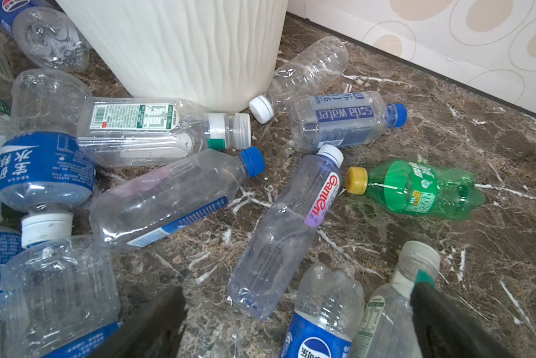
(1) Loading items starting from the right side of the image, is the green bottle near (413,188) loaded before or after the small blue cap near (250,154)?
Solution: before
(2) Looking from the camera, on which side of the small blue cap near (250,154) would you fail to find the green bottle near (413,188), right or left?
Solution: left
